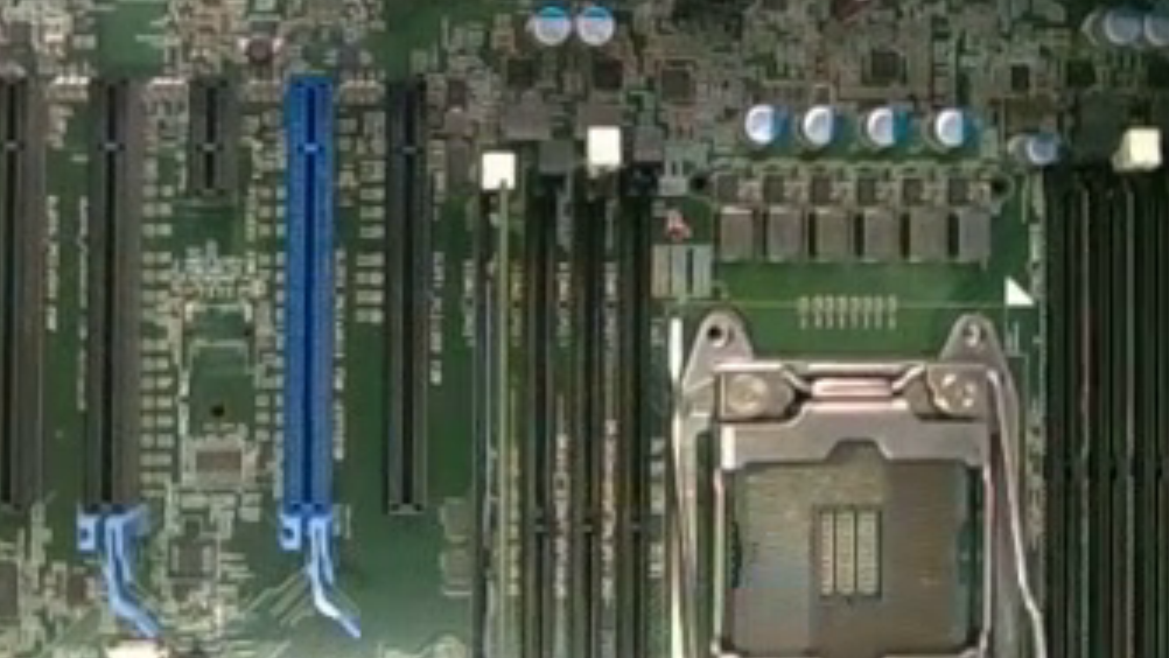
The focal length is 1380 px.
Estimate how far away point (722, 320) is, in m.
0.298
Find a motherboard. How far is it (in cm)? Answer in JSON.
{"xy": [334, 309], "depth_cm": 29.3}
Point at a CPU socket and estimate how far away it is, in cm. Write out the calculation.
Pixel: (855, 607)
Opposite edges: (673, 553), (1023, 553)
Span in pixels = 1023 - 673 = 350 px
Actual span: about 7.8 cm
Distance from the camera = focal length * actual span / span in pixels = 1380 * 7.8 / 350 = 30.8 cm
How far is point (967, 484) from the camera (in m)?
0.299
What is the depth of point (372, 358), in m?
0.295
